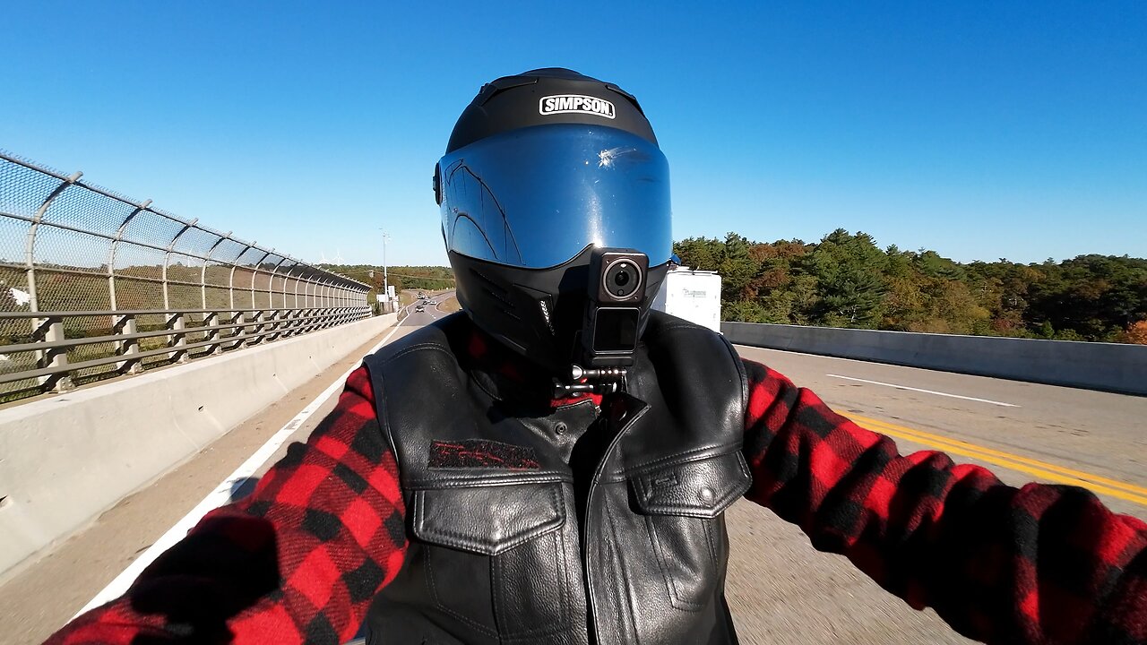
Operator: Which is at a greater distance from the camera, the helmet visor at <556, 195> or the action camera at <613, 306>?
Robot: the helmet visor
Operator: How far from the camera would you say the helmet chin bar at <564, 313> is? Roughly is fine.
Robot: around 668 millimeters
Operator: Quick one: depth of pixel <1028, 552>? Roughly is fine.
Robot: around 558 millimeters
Operator: Let me know the depth of pixel <498, 537>. Roughly is fine.
Robot: around 575 millimeters
Operator: Looking at this photo, what's the depth of pixel <927, 548>? Roughly is fine.
Robot: around 613 millimeters
Operator: What's the length of the vector from the helmet visor at <556, 195> to pixel <222, 551>? Roughly is fine.
Robot: around 451 millimeters
